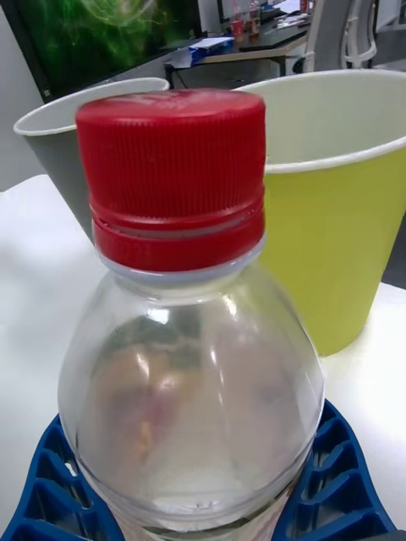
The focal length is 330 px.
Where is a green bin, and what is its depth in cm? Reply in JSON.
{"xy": [347, 228], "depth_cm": 22.4}
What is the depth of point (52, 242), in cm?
64.7
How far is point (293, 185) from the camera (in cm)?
19.8
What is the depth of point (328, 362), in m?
0.34
